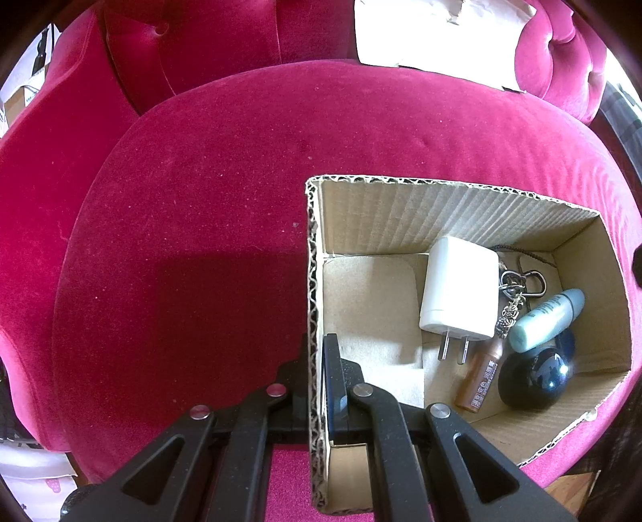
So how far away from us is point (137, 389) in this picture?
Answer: about 0.128 m
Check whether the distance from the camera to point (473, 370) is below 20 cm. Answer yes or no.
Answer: yes
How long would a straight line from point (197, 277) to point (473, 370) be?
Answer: about 0.178 m
